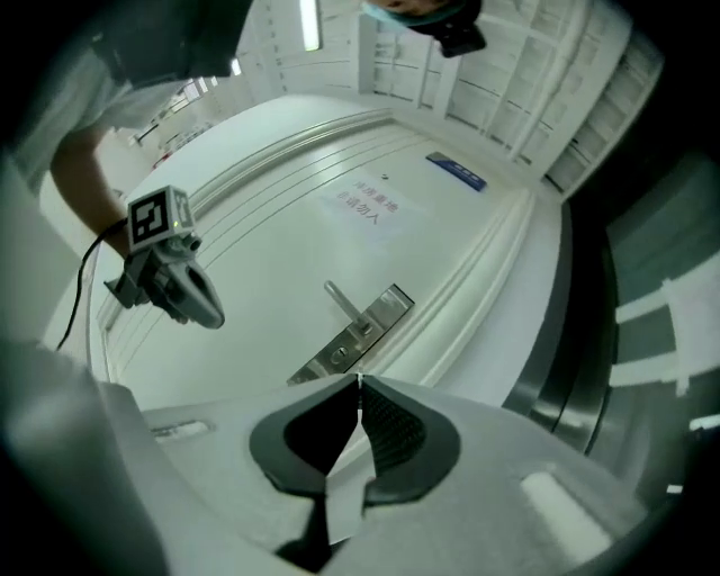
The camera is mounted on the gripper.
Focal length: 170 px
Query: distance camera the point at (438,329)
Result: 32.3 centimeters or so.
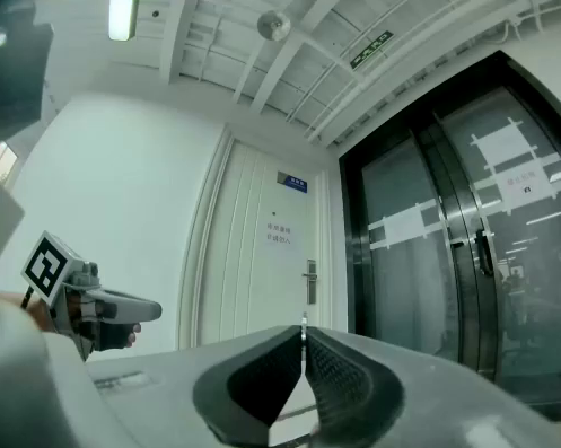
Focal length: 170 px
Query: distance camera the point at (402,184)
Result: 112.2 centimeters or so.
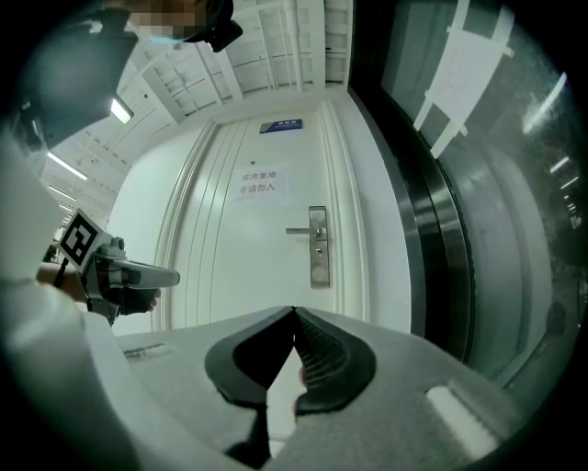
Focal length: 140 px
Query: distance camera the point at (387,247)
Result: 46.6 centimeters or so.
